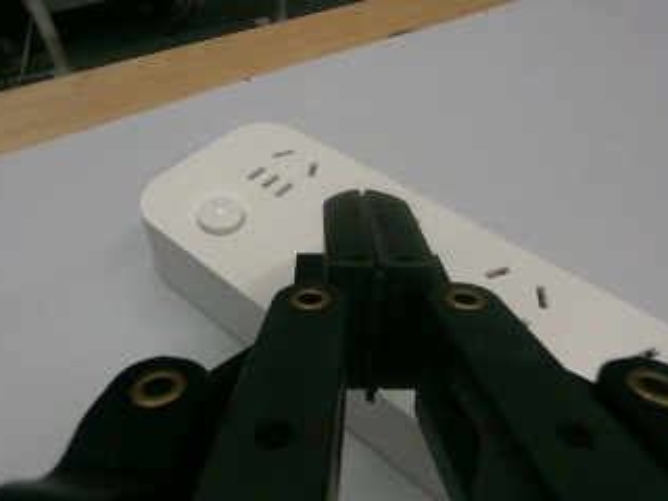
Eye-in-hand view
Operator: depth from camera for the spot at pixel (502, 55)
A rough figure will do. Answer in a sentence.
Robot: The z-distance from the camera to the spot at pixel (502, 55) is 301mm.
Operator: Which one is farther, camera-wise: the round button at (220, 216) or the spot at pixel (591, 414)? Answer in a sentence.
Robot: Checking the round button at (220, 216) against the spot at pixel (591, 414), the farther from the camera turns out to be the round button at (220, 216).
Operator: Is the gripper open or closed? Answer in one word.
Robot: Closed
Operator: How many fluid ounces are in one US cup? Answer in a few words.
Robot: 8 fluid ounces
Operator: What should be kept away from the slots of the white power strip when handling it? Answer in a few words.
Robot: Water and metal objects
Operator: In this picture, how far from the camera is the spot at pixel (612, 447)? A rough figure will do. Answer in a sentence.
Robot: The spot at pixel (612, 447) has a depth from the camera of 49mm.
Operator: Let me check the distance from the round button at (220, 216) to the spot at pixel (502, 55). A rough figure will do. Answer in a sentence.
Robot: The 3D distance between the round button at (220, 216) and the spot at pixel (502, 55) comes to 249mm.
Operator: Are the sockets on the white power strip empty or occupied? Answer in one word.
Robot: Empty
